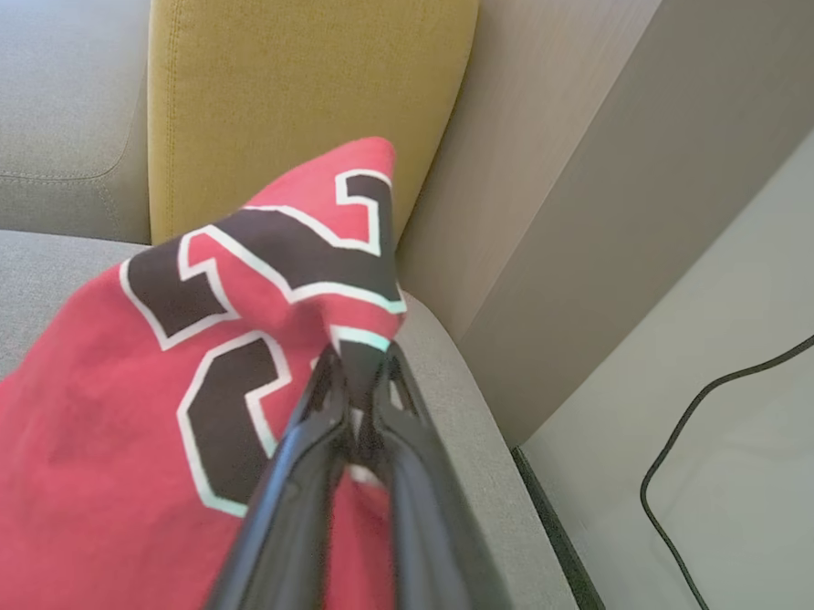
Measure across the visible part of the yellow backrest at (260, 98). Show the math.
True size ≈ 30.5 cm
Edge pixels: (148, 98), (454, 98)
Size in the image = 454 − 148 = 306 px
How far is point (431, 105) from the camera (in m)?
0.463
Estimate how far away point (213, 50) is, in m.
0.391
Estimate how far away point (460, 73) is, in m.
0.451
